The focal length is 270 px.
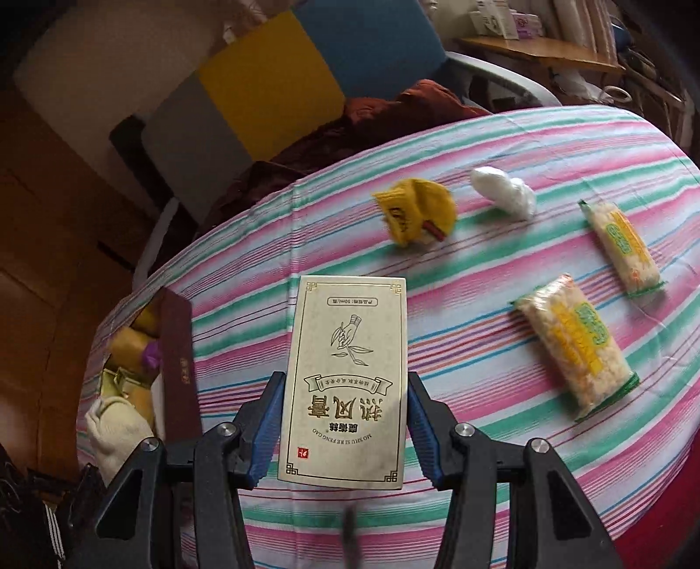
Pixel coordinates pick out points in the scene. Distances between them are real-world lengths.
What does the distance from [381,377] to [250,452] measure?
60mm

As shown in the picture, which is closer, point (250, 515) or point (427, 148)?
point (250, 515)

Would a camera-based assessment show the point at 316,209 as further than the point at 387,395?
Yes

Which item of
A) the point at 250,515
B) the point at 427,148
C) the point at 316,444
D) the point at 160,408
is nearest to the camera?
the point at 316,444

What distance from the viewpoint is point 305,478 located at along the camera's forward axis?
0.091 meters

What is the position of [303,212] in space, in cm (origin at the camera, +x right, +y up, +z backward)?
(-5.3, 12.3, -33.7)

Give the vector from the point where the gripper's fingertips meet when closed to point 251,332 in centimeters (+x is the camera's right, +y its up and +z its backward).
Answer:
(-9.9, 0.8, -14.5)

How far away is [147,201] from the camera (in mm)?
1135

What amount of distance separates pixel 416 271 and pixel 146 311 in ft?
1.280

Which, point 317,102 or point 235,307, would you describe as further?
point 317,102

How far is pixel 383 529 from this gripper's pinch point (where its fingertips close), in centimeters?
12.0

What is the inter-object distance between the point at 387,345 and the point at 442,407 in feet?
0.117

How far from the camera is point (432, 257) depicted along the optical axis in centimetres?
22.8

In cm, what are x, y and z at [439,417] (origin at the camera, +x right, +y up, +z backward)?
(3.3, -3.9, -8.4)

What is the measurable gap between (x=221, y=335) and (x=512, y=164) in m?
0.400

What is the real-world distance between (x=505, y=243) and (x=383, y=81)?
746 millimetres

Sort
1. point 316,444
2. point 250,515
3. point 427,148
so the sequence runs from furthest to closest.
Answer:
point 427,148, point 250,515, point 316,444

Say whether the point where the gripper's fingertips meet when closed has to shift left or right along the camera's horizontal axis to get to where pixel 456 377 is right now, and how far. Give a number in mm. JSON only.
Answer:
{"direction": "right", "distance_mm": 78}

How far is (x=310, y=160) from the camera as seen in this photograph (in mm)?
642

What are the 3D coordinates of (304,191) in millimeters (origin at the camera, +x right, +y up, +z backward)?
(-57, 166, -363)

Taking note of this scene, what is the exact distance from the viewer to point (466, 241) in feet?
0.722

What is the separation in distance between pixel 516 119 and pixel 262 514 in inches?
22.46

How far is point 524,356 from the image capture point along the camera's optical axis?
15.6cm

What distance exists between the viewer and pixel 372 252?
0.258 m

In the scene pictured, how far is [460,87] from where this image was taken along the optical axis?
0.600 m

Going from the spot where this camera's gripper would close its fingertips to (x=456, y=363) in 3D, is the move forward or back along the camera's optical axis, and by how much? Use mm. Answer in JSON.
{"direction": "forward", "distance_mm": 48}

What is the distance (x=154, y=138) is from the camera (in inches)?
27.08
